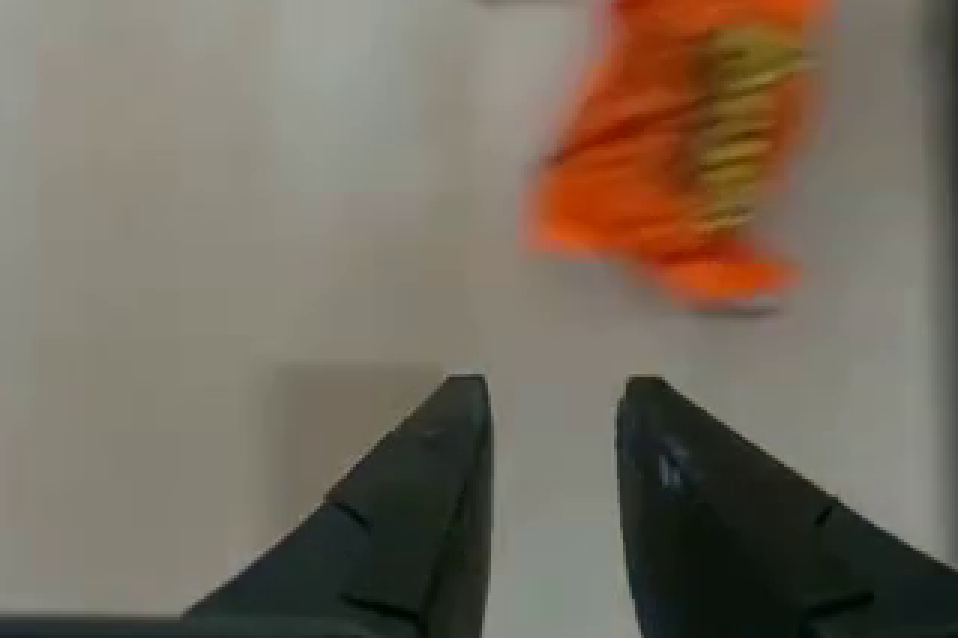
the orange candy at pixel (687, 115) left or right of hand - right
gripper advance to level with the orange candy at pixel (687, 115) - 3 inches
